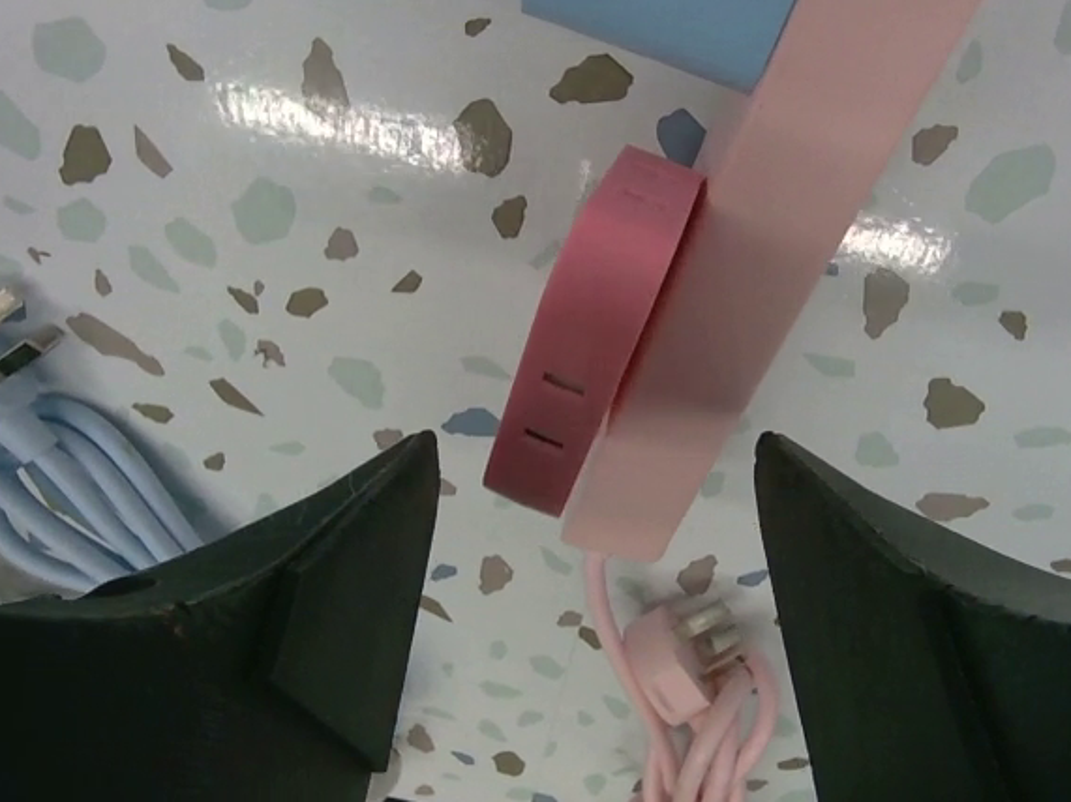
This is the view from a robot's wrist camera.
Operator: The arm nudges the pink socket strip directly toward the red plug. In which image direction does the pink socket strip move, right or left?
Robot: left
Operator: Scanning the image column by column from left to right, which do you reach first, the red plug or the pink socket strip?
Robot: the red plug
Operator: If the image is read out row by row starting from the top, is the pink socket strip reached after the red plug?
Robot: no
